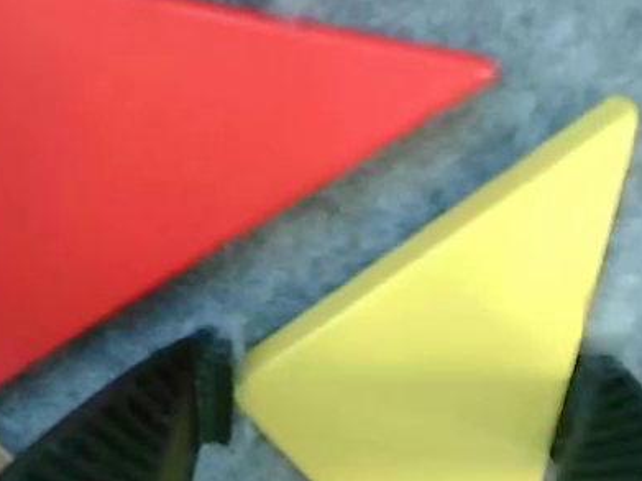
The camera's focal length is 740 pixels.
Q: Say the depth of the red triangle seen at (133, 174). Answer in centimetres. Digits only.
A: 9.7
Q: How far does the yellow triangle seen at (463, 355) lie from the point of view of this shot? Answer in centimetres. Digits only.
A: 11.0
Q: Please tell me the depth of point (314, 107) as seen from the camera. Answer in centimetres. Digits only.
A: 9.3
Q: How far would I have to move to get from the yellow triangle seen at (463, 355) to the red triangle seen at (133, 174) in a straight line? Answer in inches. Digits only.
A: 2.1
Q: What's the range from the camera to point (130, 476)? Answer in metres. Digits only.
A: 0.090
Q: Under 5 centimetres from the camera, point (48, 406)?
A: No
